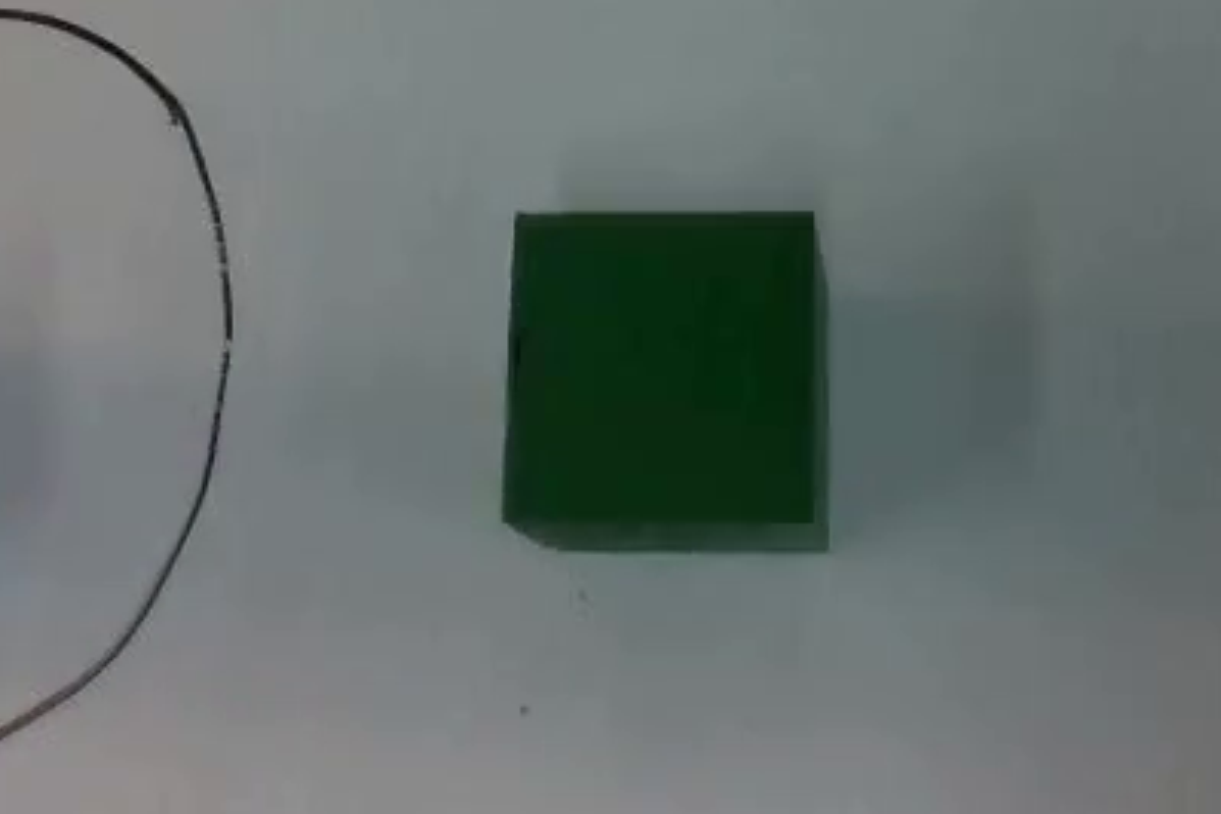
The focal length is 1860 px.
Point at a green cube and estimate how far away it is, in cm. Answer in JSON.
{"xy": [668, 335], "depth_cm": 29.6}
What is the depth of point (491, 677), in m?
0.33
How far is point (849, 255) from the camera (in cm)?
35.1
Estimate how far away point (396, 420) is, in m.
0.35
